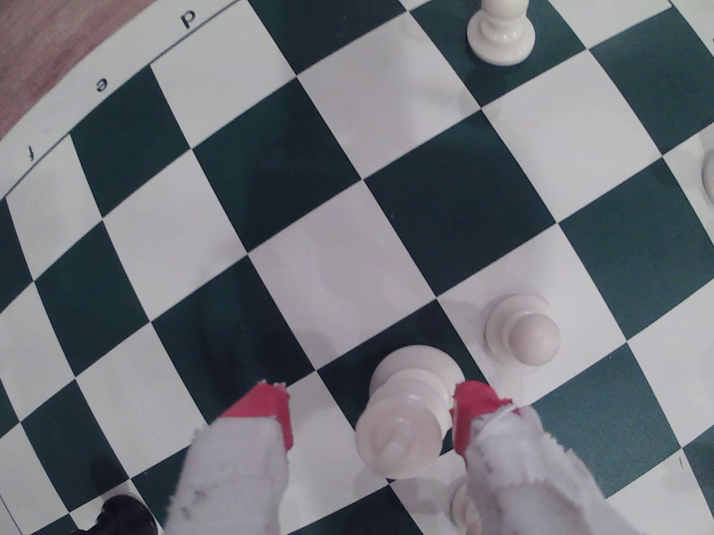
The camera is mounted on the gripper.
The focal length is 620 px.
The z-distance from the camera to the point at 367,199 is 161mm.
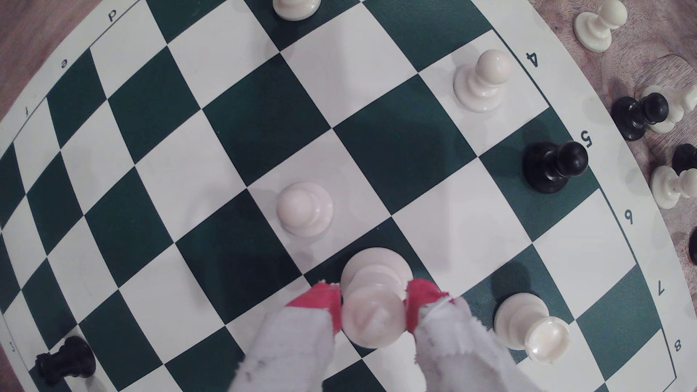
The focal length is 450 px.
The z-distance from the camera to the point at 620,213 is 152mm.
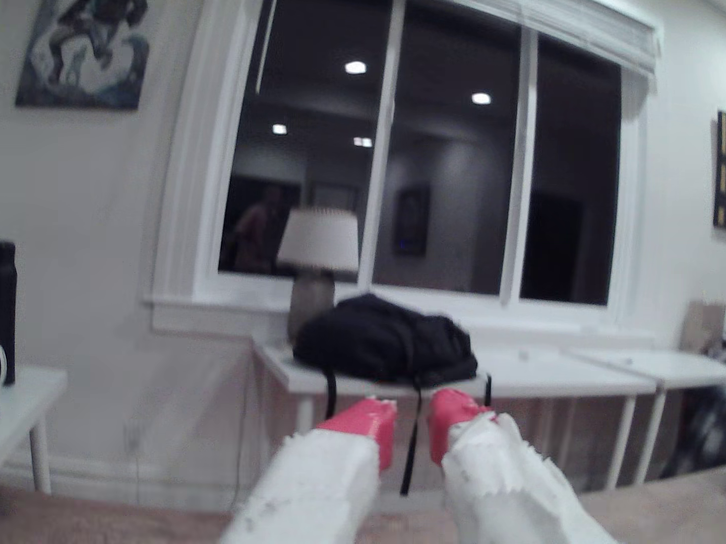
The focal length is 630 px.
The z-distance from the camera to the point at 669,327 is 2399mm.
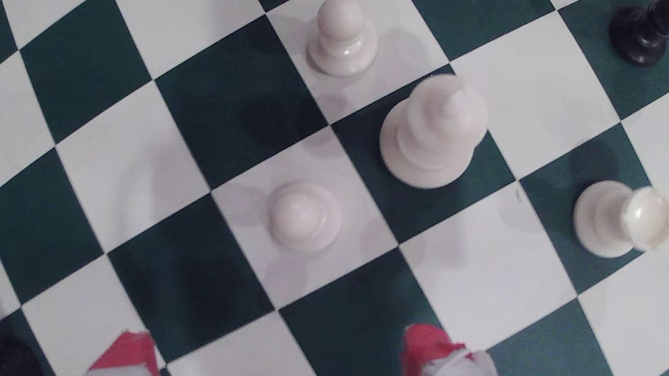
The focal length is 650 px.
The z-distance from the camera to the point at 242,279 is 171mm.
